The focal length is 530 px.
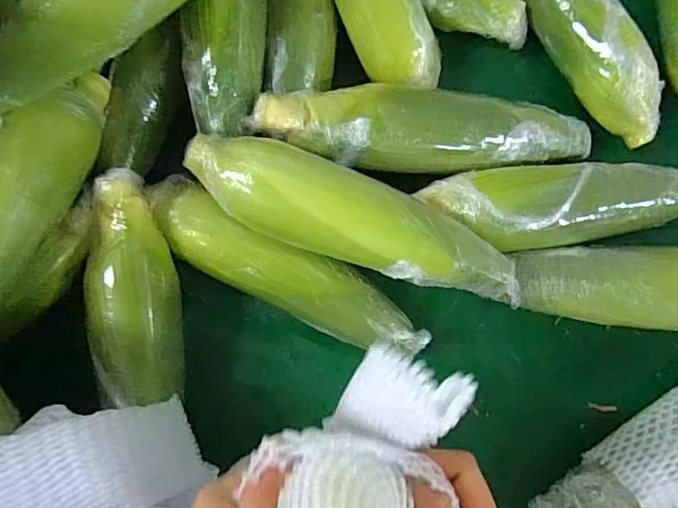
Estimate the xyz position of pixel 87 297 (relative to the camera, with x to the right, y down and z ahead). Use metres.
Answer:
(-0.176, 0.031, 0.377)

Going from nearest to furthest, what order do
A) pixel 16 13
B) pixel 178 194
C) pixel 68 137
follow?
pixel 16 13, pixel 68 137, pixel 178 194

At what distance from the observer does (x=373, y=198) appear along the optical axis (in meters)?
0.347

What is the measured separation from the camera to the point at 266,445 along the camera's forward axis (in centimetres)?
28.0

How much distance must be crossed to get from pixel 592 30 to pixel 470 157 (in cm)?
14.7

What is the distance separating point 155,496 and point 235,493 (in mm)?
81

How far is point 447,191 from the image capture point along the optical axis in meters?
0.395

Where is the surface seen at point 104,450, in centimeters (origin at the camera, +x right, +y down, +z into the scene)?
(-13.7, 11.5, 31.5)

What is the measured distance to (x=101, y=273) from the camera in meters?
0.377

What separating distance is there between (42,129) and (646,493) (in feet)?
1.608

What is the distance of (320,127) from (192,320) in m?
0.193

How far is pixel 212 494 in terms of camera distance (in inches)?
11.16

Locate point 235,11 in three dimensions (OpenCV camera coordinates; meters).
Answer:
(-0.073, -0.172, 0.376)

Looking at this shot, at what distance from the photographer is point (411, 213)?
13.81 inches

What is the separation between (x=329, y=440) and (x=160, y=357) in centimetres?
16.7

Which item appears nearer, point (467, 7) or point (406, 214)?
point (406, 214)

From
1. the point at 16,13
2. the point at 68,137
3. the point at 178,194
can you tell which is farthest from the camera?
the point at 178,194

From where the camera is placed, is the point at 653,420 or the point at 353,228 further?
the point at 653,420

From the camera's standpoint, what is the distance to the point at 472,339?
1.455 feet

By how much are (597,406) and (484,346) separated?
10.7 centimetres

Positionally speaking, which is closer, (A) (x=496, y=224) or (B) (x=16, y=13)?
(B) (x=16, y=13)

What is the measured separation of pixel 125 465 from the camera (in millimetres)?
319

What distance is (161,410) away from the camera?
0.362m
